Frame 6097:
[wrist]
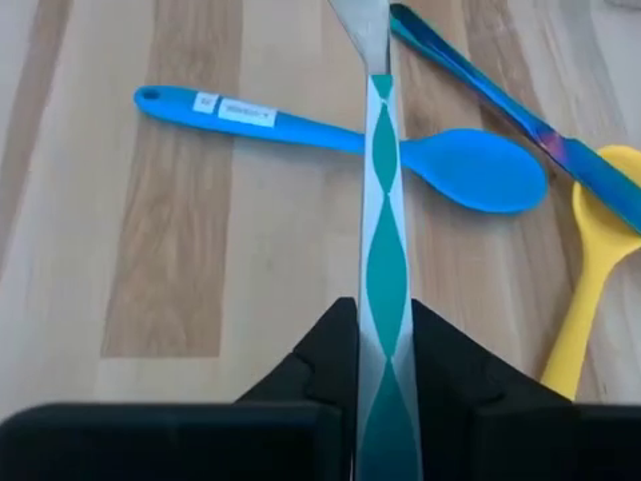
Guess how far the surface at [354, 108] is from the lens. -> approximately 9.0 inches
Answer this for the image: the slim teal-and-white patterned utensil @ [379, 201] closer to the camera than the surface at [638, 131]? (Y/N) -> Y
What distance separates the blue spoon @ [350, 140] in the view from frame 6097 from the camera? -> approximately 8.2 inches
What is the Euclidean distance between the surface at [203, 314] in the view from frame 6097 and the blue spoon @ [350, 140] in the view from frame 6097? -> approximately 4.1 inches
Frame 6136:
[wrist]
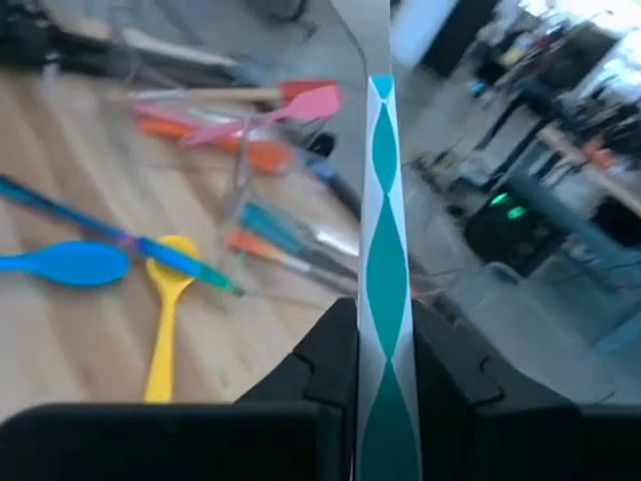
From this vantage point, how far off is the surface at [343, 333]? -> approximately 3.3 inches
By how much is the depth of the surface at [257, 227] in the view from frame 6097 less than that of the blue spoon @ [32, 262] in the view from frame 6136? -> 4.7 inches
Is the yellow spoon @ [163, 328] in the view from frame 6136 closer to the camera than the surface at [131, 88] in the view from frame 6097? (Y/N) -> N
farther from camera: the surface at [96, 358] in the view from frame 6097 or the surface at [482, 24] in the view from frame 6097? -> the surface at [482, 24] in the view from frame 6097
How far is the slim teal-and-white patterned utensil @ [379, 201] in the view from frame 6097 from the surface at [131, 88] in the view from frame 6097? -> approximately 7.0 inches
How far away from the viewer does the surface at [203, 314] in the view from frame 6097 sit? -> approximately 7.3 inches
